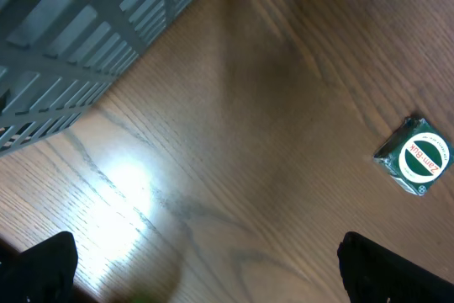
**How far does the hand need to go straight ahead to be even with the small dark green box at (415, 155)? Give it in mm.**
196mm

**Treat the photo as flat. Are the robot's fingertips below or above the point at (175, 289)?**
above

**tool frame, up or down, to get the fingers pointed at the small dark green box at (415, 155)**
down

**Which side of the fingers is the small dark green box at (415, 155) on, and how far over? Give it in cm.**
right: 23.2cm

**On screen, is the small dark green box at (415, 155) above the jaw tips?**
yes

